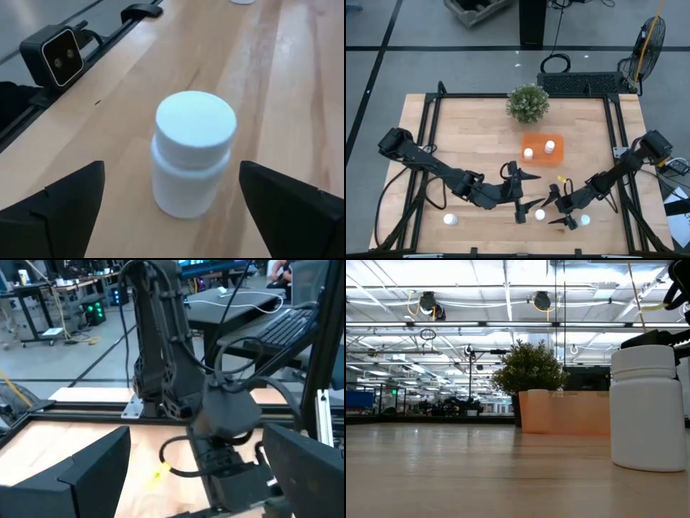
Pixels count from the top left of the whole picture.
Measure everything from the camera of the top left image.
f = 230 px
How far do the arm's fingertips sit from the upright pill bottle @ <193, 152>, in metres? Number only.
0.018
